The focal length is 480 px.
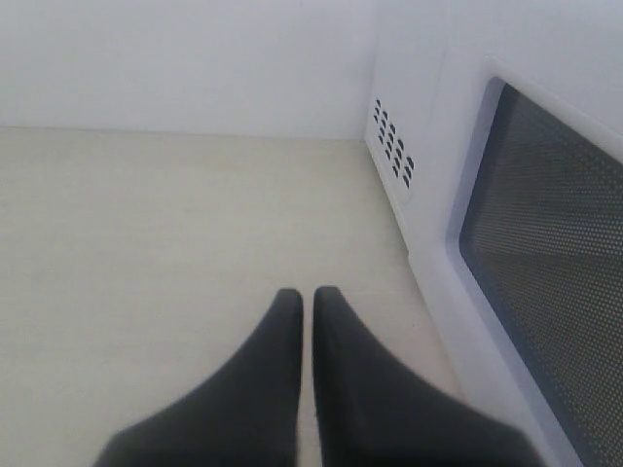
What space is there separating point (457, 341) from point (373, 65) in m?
0.39

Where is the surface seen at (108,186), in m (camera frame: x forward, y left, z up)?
(0.526, 0.220, 0.028)

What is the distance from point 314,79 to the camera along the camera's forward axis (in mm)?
615

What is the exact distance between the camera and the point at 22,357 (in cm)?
32.9

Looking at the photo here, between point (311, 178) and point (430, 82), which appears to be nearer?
point (430, 82)

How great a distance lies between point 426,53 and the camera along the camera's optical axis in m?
0.41

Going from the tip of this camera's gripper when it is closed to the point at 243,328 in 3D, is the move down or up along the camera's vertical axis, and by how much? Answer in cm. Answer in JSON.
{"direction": "down", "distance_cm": 5.7}

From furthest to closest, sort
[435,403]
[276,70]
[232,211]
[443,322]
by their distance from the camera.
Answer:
[276,70], [232,211], [443,322], [435,403]

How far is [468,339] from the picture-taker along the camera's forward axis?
1.084ft

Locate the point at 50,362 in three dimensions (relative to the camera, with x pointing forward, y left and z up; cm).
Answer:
(32.8, 17.6, -10.2)

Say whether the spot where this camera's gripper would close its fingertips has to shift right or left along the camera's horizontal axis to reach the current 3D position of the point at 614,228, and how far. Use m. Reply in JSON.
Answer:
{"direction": "right", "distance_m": 0.133}

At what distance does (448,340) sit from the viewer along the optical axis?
356 mm

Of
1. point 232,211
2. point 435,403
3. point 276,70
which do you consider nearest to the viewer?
point 435,403

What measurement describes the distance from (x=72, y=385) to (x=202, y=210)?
0.728ft

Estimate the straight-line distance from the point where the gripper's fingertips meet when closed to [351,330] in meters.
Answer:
0.03

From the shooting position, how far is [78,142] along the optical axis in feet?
2.00

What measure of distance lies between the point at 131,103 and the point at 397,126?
35.4cm

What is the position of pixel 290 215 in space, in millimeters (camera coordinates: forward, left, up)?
(503, 20, -4)

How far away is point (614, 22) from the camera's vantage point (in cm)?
19.9

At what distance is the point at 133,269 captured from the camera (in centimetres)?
41.4

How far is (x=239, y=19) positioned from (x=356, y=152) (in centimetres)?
22.2

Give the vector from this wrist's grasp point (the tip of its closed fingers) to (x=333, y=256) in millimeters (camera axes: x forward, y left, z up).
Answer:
(329, -21, -10)

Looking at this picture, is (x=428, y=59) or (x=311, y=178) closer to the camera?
(x=428, y=59)

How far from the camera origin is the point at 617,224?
212 millimetres

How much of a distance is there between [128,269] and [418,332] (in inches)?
9.71

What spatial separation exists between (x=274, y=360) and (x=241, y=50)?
1.845ft

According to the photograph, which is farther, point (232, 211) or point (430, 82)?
point (232, 211)
